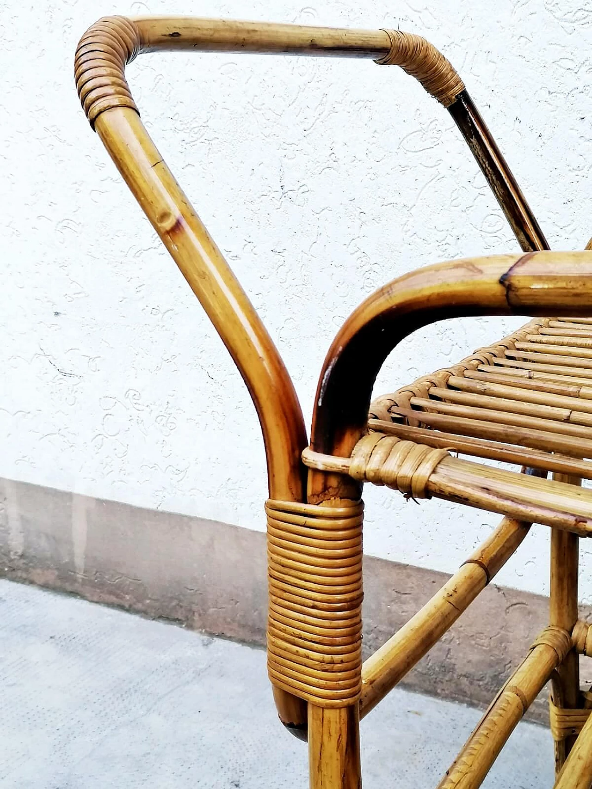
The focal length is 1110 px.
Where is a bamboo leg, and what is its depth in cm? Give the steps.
Pixel: (564, 619)
Edges: (559, 770), (561, 474)
Apparent span = sqrt((561 - 559)^2 + (770 - 474)^2) = 296 px
True span: about 28.9 cm
Distance = focal length * true span / apparent span = 1110 * 28.9 / 296 = 108.4 cm
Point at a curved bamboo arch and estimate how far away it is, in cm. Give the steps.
Pixel: (191, 232)
Edges: (230, 22), (301, 729)
Apparent span = sqrt((301 - 230)^2 + (729 - 22)^2) = 711 px
True span: about 42.7 cm
Distance = focal length * true span / apparent span = 1110 * 42.7 / 711 = 66.7 cm
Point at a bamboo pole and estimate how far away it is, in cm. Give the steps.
Pixel: (218, 310)
Edges: (123, 107), (303, 727)
Apparent span = sqrt((303 - 123)^2 + (727 - 107)^2) = 646 px
True span: about 37.7 cm
Distance = focal length * true span / apparent span = 1110 * 37.7 / 646 = 64.8 cm
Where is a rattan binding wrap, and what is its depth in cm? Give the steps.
Pixel: (316, 601)
Edges: (311, 505), (319, 705)
Apparent span = sqrt((319 - 311)^2 + (705 - 505)^2) = 200 px
True span: about 11.7 cm
Distance = focal length * true span / apparent span = 1110 * 11.7 / 200 = 64.9 cm
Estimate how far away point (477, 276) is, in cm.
55.4
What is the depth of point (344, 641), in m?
0.65
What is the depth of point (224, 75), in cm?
148.9
